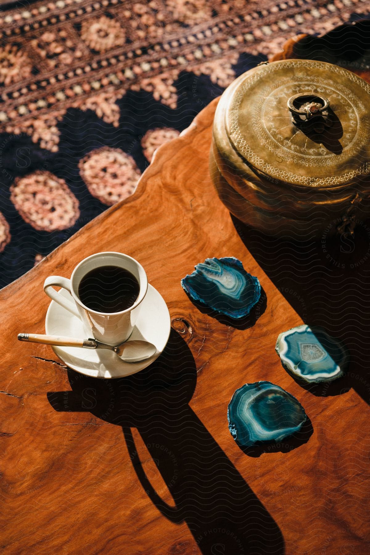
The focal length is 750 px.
please estimate depth for the spoon at column 121, row 350
Give it in millimeters. Digits only.
792
At what distance from the camera does the white coffee cup at column 93, row 318 appear in millimeters? Digits only.
751
For the log: distance between the white saucer at column 104, row 358 and the blue agate coaster at column 223, row 286 in millimeters? Digits only.
168
So how far away from us is the white saucer at column 104, row 358 in this picture in millimeters? Digits only.
798
